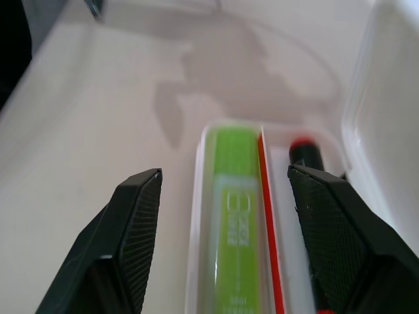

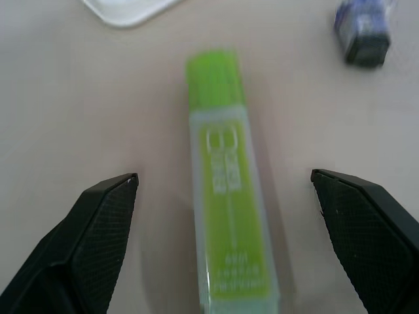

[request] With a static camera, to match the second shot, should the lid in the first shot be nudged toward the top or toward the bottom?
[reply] toward the top
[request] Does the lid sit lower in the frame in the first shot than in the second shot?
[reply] yes
